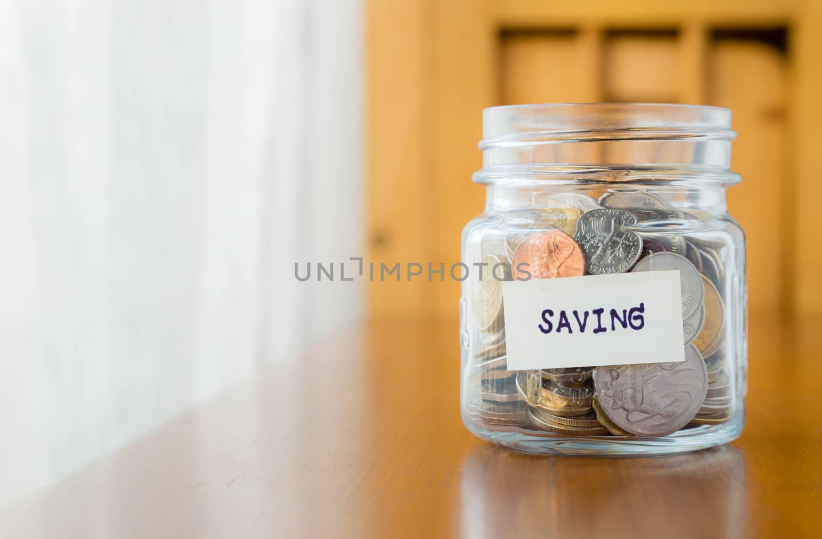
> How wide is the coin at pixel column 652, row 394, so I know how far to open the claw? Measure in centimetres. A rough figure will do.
3 cm
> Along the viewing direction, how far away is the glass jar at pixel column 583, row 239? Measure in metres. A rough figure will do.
0.31 m
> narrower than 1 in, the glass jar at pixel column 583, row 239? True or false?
false
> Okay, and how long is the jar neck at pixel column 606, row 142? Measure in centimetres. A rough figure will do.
7 cm
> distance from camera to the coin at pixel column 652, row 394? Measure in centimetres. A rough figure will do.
30 cm
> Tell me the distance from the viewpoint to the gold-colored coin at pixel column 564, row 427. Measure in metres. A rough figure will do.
0.31 m
